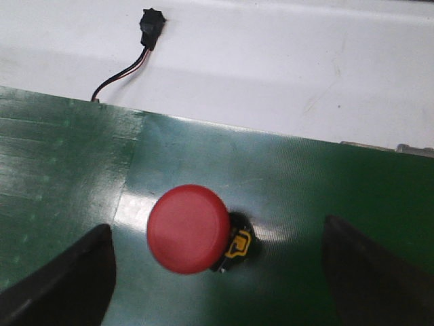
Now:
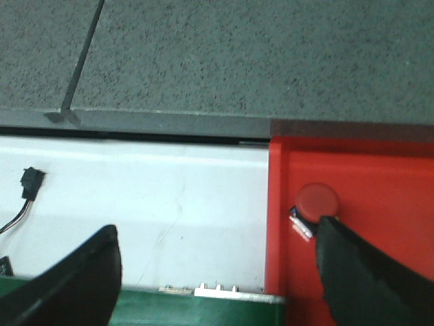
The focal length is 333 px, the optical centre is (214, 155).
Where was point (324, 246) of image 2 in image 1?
on the gripper
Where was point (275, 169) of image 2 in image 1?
out of view
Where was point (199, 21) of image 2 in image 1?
out of view
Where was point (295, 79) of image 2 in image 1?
out of view
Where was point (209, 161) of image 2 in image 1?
[381, 17]
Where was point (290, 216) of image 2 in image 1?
out of view
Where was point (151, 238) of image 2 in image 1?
[298, 103]
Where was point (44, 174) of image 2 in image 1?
[165, 20]
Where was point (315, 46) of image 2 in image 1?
out of view
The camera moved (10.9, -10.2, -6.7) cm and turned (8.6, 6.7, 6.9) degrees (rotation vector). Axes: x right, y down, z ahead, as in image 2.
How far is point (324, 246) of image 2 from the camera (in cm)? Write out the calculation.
Same point in image 1: it moves with the camera, so can't triangulate
Depth: about 10.9 cm
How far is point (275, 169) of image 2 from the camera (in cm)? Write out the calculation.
Same point in image 1: out of view, so can't triangulate
Depth: about 36.5 cm
